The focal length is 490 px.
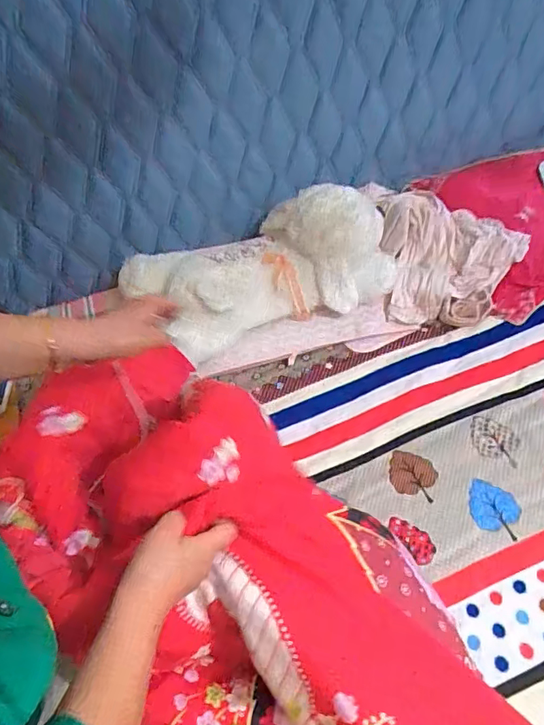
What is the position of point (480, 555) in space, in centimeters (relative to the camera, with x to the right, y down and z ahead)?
(30.2, 28.2, 70.0)

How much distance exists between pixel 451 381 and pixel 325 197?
1.341 feet

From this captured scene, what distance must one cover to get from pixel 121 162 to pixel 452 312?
678mm

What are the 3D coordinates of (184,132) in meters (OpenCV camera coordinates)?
(-0.154, -0.402, 0.903)

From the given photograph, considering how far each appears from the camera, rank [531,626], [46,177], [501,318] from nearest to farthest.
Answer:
[531,626], [46,177], [501,318]

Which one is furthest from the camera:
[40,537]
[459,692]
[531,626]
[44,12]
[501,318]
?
[501,318]

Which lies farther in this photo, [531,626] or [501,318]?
[501,318]

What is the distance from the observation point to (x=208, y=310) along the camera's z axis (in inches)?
35.04

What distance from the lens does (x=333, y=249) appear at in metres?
0.91

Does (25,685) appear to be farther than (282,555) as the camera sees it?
No

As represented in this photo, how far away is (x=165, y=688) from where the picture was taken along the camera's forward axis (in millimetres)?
505

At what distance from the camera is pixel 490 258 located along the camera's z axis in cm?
101.4

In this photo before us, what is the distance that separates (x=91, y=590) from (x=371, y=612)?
302mm

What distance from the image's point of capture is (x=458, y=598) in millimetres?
665

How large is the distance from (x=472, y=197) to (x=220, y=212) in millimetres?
556

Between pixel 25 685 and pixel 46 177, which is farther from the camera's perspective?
pixel 46 177

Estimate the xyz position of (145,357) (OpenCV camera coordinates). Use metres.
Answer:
(-0.207, -0.006, 0.807)

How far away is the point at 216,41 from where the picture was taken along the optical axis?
802 millimetres

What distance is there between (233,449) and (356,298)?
1.647 feet

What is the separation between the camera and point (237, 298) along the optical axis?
91.3 centimetres

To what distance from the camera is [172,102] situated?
0.88 m

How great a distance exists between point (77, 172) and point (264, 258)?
1.187ft

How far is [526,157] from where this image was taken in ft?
4.03
